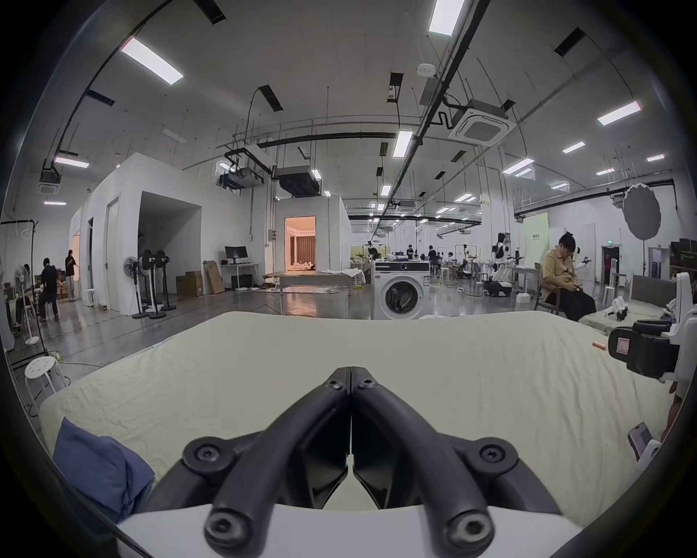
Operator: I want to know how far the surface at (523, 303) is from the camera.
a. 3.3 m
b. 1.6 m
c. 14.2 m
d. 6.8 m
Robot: a
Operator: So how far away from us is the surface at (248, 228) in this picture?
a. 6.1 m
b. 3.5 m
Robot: a
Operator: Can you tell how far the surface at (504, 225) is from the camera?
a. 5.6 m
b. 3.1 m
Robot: a
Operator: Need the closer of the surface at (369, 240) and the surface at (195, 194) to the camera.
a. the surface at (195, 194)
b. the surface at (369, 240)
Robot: a
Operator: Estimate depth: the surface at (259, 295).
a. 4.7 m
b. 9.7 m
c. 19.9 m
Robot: a
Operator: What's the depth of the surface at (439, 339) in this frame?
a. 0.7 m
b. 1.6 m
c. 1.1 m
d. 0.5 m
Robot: a
